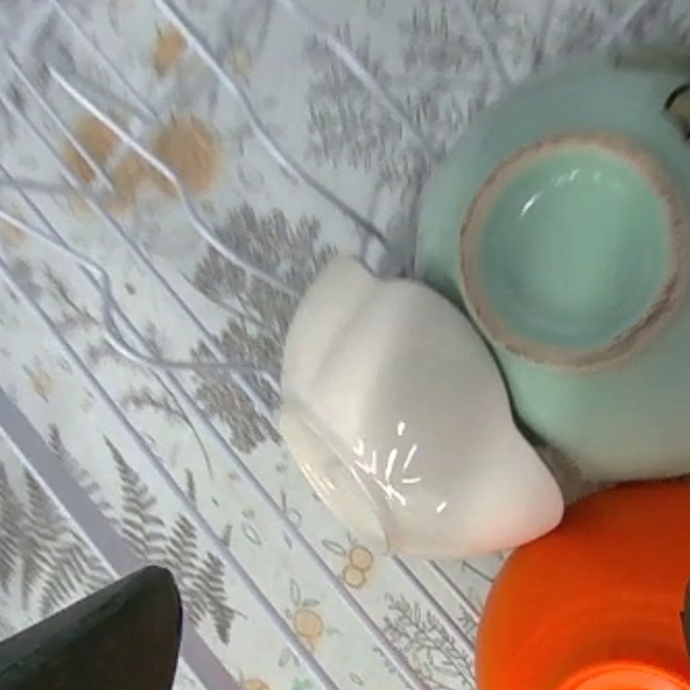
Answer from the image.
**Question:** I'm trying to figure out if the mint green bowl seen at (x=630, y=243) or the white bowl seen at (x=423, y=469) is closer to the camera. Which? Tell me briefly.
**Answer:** It's the mint green bowl.

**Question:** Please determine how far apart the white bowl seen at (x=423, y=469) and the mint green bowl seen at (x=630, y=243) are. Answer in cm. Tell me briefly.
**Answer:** Around 7.5 centimetres, point to point.

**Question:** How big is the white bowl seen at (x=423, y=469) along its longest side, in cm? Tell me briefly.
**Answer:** I'd say 8.5 centimetres.

